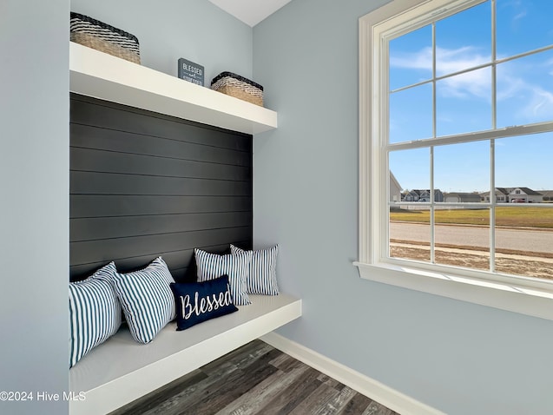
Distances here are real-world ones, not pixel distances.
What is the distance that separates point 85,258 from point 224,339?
3.12 ft

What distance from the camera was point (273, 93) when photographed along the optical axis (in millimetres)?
2232

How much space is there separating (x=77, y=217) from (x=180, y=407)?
4.19 ft

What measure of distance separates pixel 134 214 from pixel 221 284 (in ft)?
2.48

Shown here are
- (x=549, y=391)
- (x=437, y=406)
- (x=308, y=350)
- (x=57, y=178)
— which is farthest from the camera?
(x=308, y=350)

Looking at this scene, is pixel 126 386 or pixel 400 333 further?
pixel 400 333

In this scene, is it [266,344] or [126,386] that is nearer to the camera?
[126,386]

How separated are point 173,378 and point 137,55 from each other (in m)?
1.79

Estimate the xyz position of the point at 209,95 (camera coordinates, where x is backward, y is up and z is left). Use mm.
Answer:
(-1720, 742, 445)

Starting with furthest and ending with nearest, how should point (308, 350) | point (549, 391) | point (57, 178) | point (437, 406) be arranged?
point (308, 350)
point (437, 406)
point (549, 391)
point (57, 178)

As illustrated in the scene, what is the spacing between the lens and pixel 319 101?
192 cm

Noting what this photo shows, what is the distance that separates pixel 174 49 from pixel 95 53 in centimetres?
74

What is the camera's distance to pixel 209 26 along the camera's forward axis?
2091 millimetres

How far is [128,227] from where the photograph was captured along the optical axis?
1689 millimetres

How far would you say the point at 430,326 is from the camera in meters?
1.45

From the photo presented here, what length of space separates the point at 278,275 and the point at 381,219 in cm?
99

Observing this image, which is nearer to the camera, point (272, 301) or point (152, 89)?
point (152, 89)

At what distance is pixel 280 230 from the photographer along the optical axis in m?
2.21

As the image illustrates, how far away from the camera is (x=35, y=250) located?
859 millimetres

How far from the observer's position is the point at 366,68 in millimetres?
1654

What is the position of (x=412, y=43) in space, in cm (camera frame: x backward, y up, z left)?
(-160, 101, -84)

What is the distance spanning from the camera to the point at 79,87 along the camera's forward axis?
1403 mm

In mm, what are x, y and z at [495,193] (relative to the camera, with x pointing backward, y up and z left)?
(-1316, 73, -1110)
